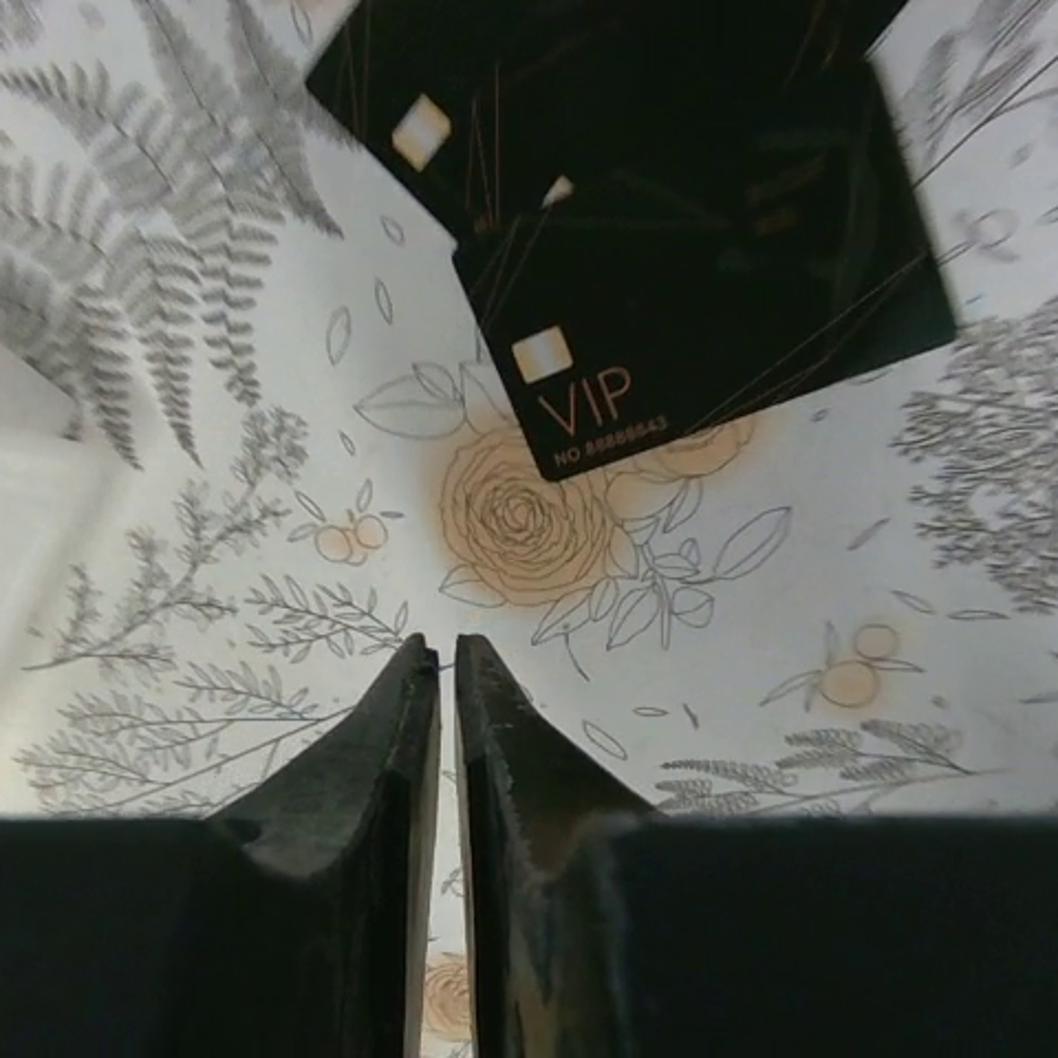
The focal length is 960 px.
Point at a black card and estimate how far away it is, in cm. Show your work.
Location: (713, 285)
Endpoints: (495, 358), (913, 198)
Apparent span = √((913 - 495)² + (358 - 198)²) = 448 px
Actual span ≈ 8.4 cm
Depth = focal length · actual span / apparent span = 960 · 8.4 / 448 = 18.0 cm
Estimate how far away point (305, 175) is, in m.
0.20
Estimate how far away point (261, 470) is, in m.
0.23
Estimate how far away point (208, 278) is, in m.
0.22
